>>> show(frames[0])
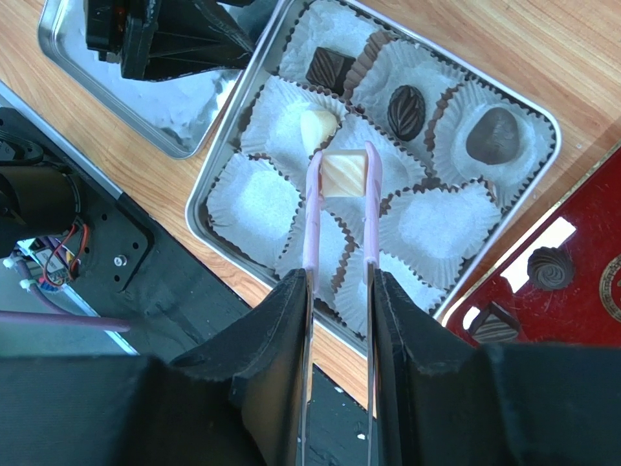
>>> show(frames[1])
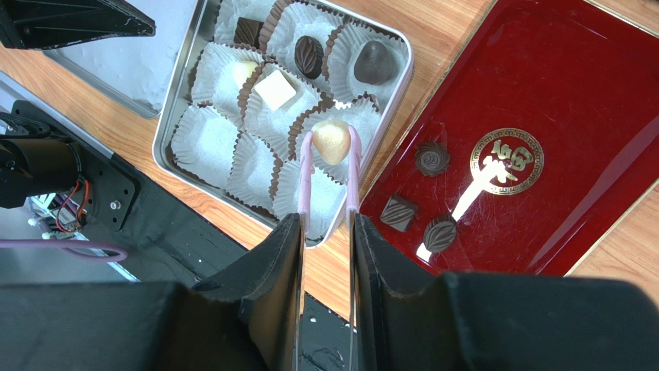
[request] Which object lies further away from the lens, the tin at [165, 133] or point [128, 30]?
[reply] the tin at [165, 133]
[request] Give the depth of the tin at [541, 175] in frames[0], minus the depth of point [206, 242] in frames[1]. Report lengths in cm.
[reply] -12.7 cm
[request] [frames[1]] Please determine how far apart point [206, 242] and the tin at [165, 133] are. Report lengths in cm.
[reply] 12.8 cm
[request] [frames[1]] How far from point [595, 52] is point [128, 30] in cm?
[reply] 34.5 cm
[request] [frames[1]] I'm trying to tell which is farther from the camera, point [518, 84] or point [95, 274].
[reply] point [95, 274]
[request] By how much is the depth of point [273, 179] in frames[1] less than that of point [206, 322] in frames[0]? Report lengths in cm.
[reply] 8.2 cm
